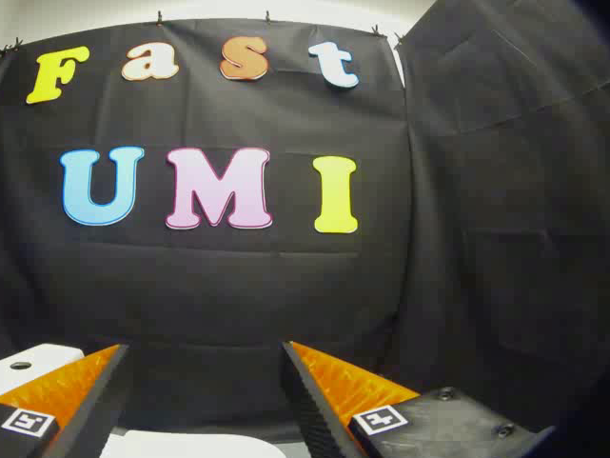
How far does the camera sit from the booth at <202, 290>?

Approximately 37.8 in.

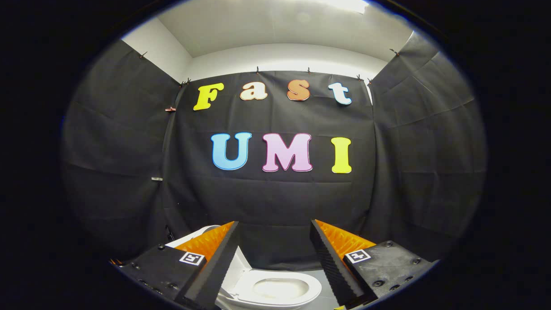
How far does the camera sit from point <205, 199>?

Approximately 39.9 in.

